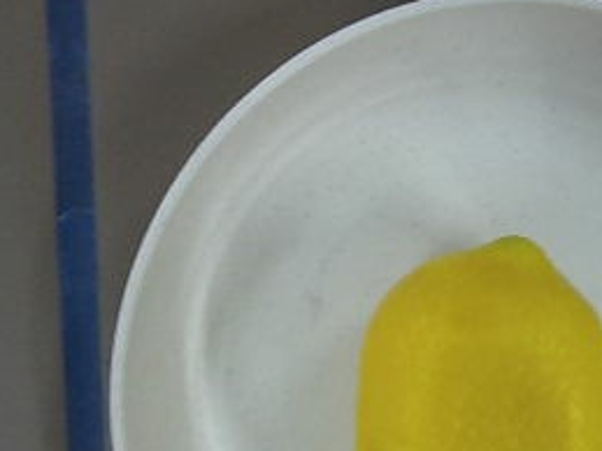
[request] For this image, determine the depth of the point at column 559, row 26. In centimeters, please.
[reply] 26.7 centimeters, roughly.
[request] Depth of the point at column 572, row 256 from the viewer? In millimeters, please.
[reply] It's about 286 millimeters away.
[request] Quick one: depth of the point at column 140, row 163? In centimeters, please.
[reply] Close to 28.2 centimeters.
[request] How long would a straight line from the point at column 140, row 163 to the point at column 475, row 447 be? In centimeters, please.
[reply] Approximately 11.4 centimeters.
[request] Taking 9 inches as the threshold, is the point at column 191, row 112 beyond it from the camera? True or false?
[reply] True.
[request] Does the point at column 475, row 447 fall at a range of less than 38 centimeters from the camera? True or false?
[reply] True.
